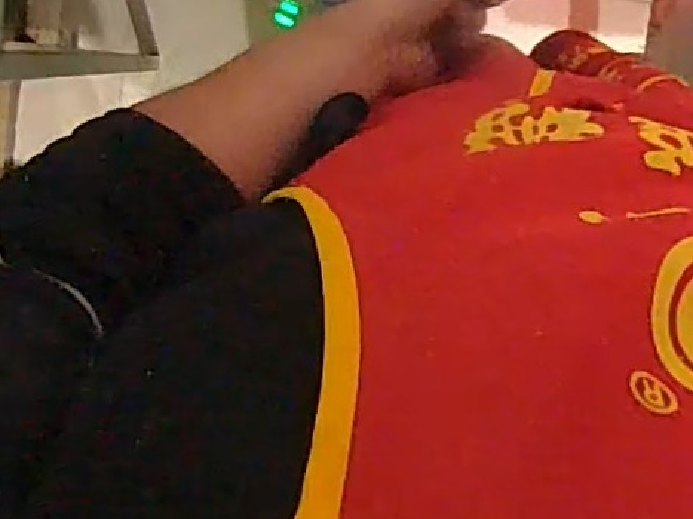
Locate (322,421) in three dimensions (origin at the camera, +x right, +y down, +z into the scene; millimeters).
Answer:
(-7, 38, 206)

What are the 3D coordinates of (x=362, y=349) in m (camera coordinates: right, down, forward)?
(0.003, 0.023, 0.230)

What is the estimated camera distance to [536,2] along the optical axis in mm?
1452

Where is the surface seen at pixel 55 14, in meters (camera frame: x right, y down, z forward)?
(-0.503, -0.423, 1.363)

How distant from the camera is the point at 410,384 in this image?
0.23 metres

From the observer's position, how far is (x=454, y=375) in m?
0.23

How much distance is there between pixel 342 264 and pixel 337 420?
0.206 ft

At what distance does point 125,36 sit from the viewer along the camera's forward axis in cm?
142.7

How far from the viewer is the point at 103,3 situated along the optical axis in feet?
4.55

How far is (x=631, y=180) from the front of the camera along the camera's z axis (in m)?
0.34

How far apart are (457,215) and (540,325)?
0.07m

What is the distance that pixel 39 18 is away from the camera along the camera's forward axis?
53.72 inches

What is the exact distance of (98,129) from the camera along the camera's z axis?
425 millimetres

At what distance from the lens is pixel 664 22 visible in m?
0.99
